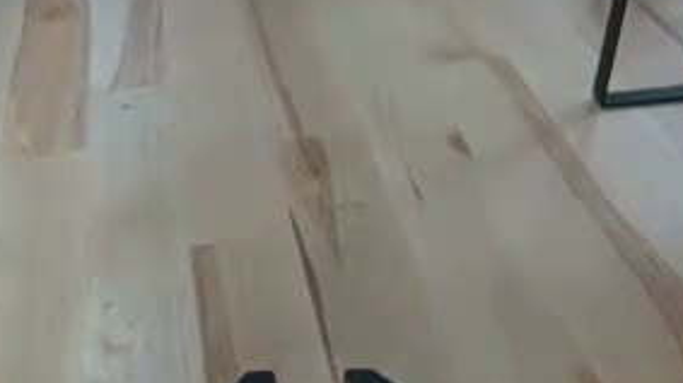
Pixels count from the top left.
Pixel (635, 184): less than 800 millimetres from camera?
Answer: Yep
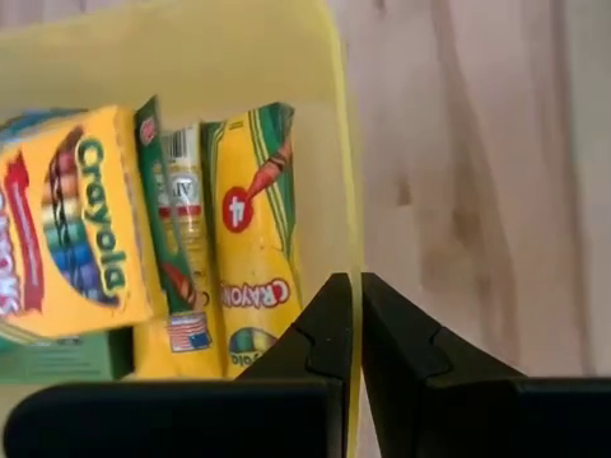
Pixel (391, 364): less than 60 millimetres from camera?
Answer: Nope
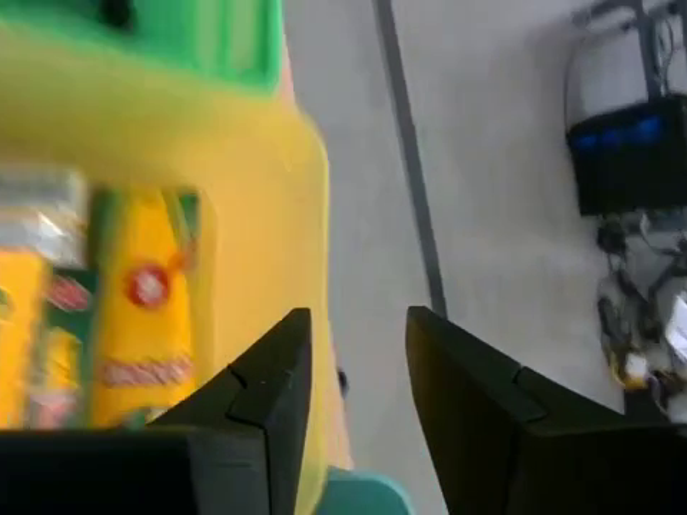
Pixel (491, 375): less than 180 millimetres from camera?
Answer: Yep
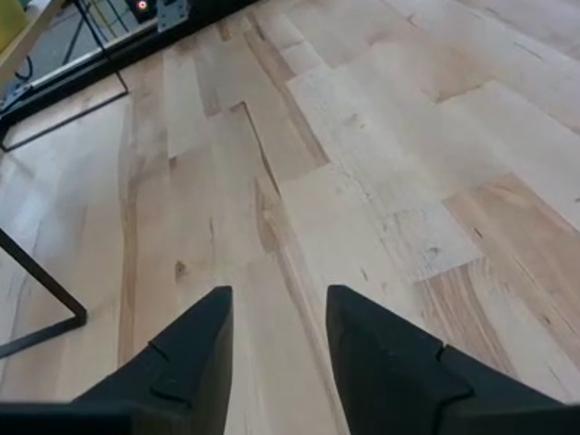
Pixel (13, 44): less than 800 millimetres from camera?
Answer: Yep
